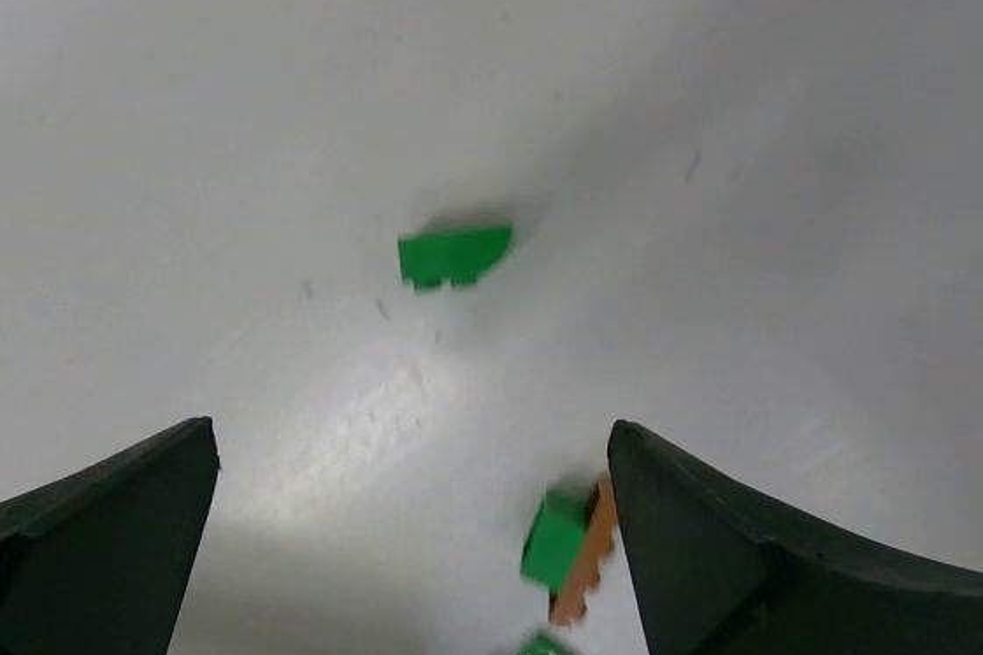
fingertips to the green lego at (439, 257) under 66 millimeters? (Y/N) Answer: N
Tell me how far the end effector's fingertips are from the green brick at (555, 538). I need it in mm. Reply in plain English. Answer: Right now, the green brick at (555, 538) is 165 millimeters from the gripper tips.
distance camera the orange-brown lego at (567, 604)
I need it in mm. Reply in plain English. Answer: The depth of the orange-brown lego at (567, 604) is 294 millimeters.
I need to line up with the orange-brown lego at (567, 604). How far sideways in mm? Reply in plain English. Answer: Seen from the wrist camera, the orange-brown lego at (567, 604) is offset from the fingertips by 62 millimeters to the right.
